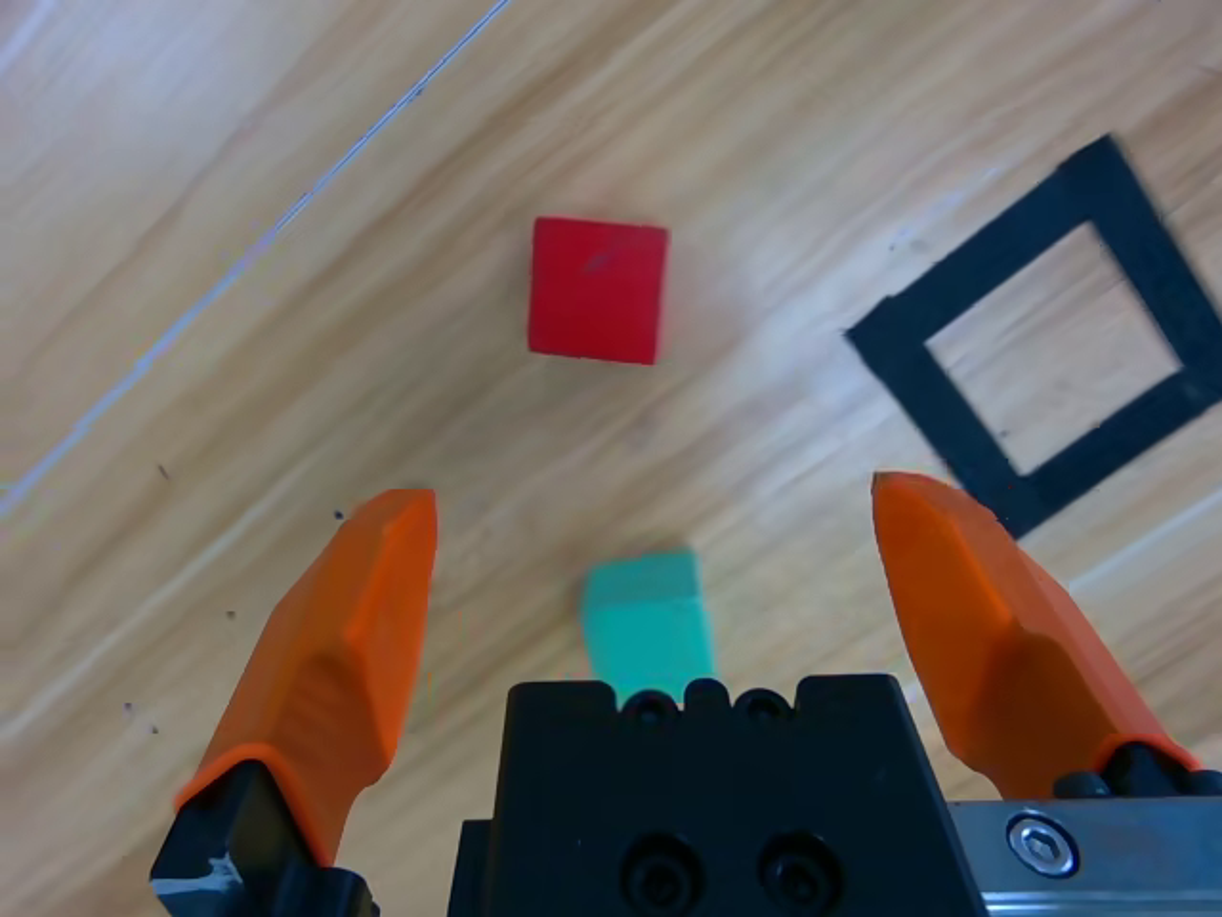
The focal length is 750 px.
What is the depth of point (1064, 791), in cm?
7.8
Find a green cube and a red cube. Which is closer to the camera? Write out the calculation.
Green cube: pixel (646, 619), depth ≈ 25.1 cm
Red cube: pixel (598, 289), depth ≈ 22.2 cm
Comparison: 22.2 < 25.1
Answer: red cube
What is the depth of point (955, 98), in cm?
23.7
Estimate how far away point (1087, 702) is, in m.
0.09
